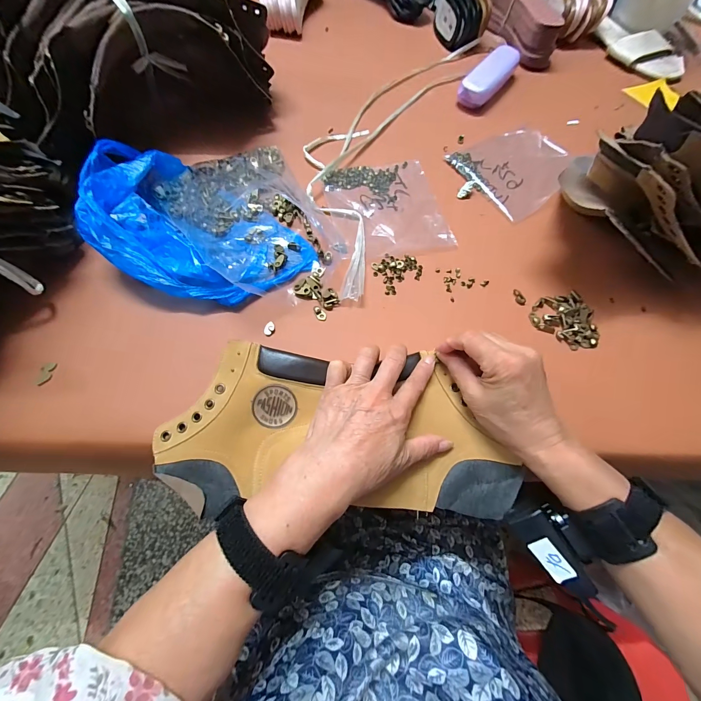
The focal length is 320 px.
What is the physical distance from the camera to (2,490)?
42.38 inches

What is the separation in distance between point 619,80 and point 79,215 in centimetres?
81.4

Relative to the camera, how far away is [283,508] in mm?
203

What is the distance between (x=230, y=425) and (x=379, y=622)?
201 mm

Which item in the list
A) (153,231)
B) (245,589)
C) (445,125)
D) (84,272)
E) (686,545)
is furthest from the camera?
(445,125)

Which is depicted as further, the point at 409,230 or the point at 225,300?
the point at 409,230

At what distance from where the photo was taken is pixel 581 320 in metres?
0.345

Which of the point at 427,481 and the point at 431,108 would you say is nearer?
the point at 427,481

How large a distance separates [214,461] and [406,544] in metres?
0.268

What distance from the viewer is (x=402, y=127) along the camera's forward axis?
46.5 cm

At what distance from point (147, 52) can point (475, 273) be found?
0.460m

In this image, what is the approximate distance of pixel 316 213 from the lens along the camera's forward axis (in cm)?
38.5

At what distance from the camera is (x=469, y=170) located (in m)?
0.434

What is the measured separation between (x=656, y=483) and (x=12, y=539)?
5.563 feet

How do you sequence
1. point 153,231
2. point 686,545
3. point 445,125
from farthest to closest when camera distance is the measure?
point 445,125 > point 153,231 > point 686,545

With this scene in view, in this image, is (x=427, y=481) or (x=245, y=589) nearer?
(x=245, y=589)

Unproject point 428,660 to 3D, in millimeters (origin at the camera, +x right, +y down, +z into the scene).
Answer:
(52, 207, 212)

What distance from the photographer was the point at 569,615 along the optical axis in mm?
507

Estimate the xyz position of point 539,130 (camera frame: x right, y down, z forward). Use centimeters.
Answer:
(28.7, -33.4, 48.2)

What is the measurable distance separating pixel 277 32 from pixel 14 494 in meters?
1.543

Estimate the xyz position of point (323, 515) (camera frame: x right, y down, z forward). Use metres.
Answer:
(-0.018, 0.108, 0.208)

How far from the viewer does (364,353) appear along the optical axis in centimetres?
27.2

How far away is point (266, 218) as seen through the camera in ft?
1.287
